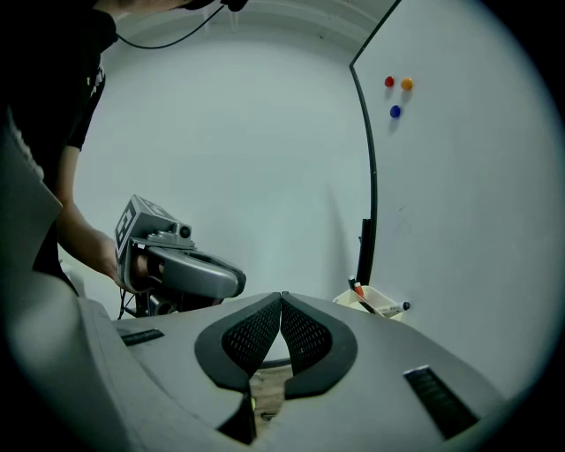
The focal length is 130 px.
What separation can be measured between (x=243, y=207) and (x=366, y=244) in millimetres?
575

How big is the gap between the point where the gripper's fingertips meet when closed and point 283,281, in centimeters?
68.4

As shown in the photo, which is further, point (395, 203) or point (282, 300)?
point (395, 203)

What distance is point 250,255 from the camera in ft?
2.26

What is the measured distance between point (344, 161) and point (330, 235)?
500 millimetres

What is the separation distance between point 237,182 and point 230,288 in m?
0.65

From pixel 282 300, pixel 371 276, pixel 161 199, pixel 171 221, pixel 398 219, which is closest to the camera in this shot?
pixel 282 300

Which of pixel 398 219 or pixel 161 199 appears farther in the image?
pixel 161 199

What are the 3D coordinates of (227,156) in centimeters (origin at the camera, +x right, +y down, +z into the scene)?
(-29.6, -36.5, 64.0)

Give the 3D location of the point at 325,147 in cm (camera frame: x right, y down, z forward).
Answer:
(26.9, -48.7, 75.5)

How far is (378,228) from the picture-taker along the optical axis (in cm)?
26.9

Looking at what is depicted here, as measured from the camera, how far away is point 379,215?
0.27 m

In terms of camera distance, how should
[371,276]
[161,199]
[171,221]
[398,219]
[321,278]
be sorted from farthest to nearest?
[321,278] > [161,199] > [371,276] > [398,219] > [171,221]

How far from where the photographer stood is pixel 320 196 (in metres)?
0.76

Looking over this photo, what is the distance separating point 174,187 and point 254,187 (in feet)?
1.45

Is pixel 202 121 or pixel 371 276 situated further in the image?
pixel 202 121

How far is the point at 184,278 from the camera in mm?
95

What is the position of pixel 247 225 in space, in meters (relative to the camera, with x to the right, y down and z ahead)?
(-0.182, 0.004, 0.680)

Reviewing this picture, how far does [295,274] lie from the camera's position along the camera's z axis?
747 mm

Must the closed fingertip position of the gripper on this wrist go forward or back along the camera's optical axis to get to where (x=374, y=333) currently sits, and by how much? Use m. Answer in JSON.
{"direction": "back", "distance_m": 0.060}

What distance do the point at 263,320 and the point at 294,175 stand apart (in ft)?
2.40

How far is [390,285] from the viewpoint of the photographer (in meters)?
0.22

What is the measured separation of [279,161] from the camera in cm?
70.0

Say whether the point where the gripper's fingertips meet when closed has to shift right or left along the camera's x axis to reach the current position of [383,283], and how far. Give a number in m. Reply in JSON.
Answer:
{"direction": "right", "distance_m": 0.226}

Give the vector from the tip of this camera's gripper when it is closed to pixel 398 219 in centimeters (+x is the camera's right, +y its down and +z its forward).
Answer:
(23.5, -6.4, 10.8)

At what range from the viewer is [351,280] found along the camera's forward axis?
0.890 feet

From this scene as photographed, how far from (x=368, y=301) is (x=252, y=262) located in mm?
568
